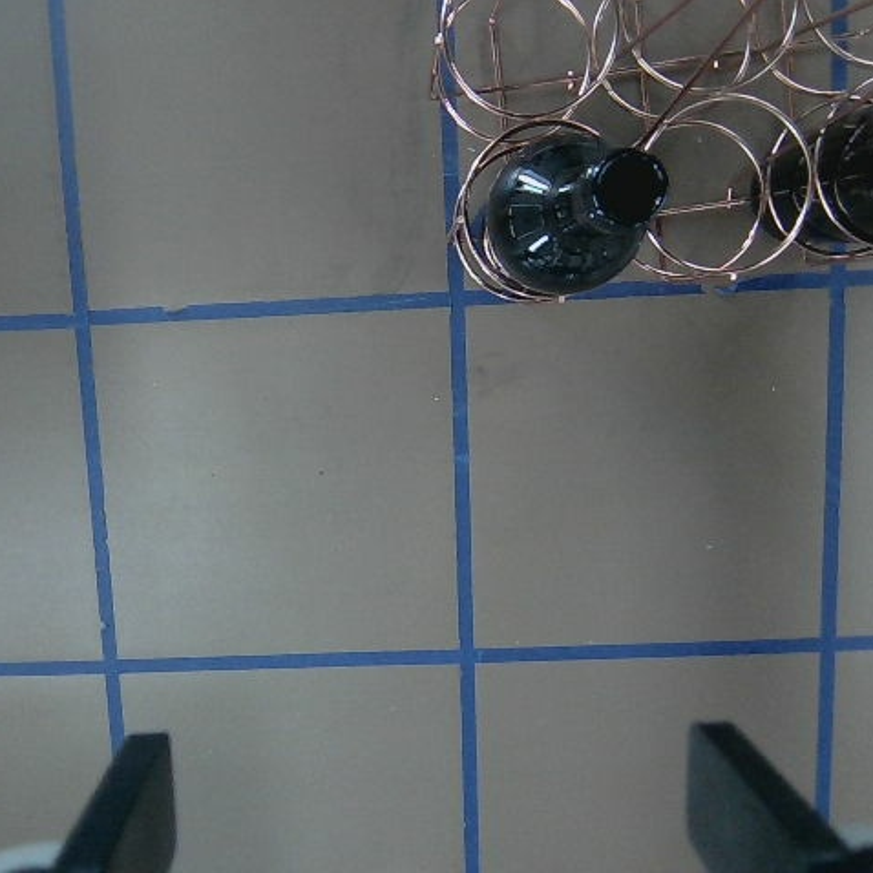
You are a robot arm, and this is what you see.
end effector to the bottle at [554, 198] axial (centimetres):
21.2
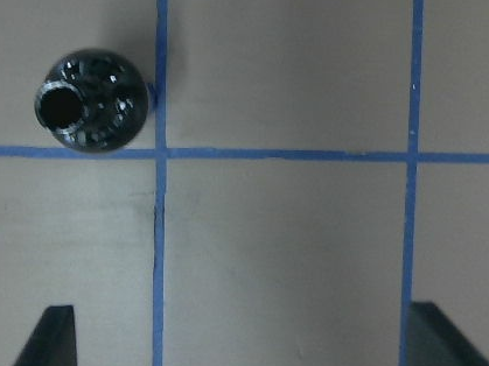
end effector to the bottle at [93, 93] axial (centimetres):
18.5
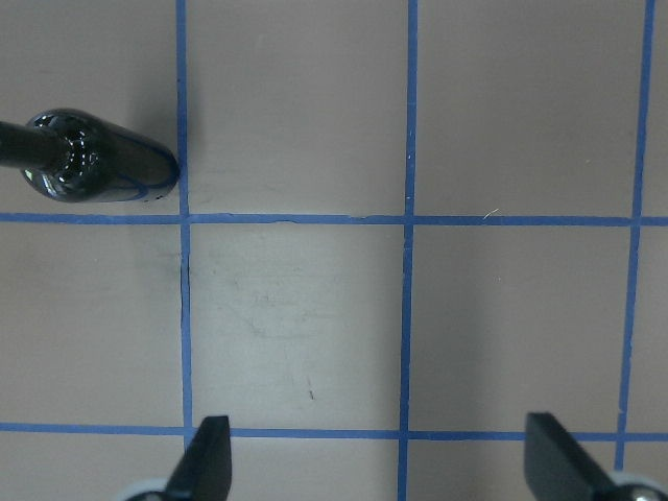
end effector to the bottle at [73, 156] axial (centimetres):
19.8
